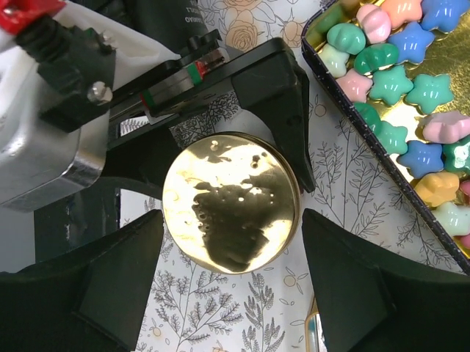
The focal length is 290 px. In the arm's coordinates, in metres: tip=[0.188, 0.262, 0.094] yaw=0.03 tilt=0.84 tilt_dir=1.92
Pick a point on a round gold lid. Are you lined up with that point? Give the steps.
Round gold lid: at (230, 202)
Spot straight below the gripper: (241, 211)
Offset right in the image ≈ -0.006 m
Offset up in the image ≈ 0.005 m
Image right, in the arm's axes = (cos(yaw), sin(yaw)) = (cos(0.03), sin(0.03)) = (1.000, 0.030)
Image up, in the arm's axes = (-sin(yaw), cos(yaw)) = (-0.030, 1.000)
Move = offset right × image right + offset up × image up = -0.006 × (1.000, 0.030) + 0.005 × (-0.030, 1.000) = (-0.006, 0.005) m
Target = tip + move = (0.188, 0.262) + (-0.006, 0.005) = (0.182, 0.267) m
Length of the move = √((-0.006)² + 0.005²) = 0.008 m
Lined up (within 0.02 m)? 0.008 < 0.02, so yes
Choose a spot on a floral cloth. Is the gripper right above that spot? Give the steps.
Floral cloth: at (201, 311)
Spot straight below the gripper: (241, 211)
Offset right in the image ≈ -0.061 m
Offset up in the image ≈ -0.109 m
Image right, in the arm's axes = (cos(yaw), sin(yaw)) = (cos(0.03), sin(0.03)) = (1.000, 0.030)
Image up, in the arm's axes = (-sin(yaw), cos(yaw)) = (-0.030, 1.000)
Move = offset right × image right + offset up × image up = -0.061 × (1.000, 0.030) + (-0.109) × (-0.030, 1.000) = (-0.058, -0.111) m
Target = tip + move = (0.188, 0.262) + (-0.058, -0.111) = (0.130, 0.151) m
Length of the move = √((-0.058)² + (-0.111)²) = 0.125 m
Lined up (within 0.02 m)? 0.125 ≥ 0.02, so no
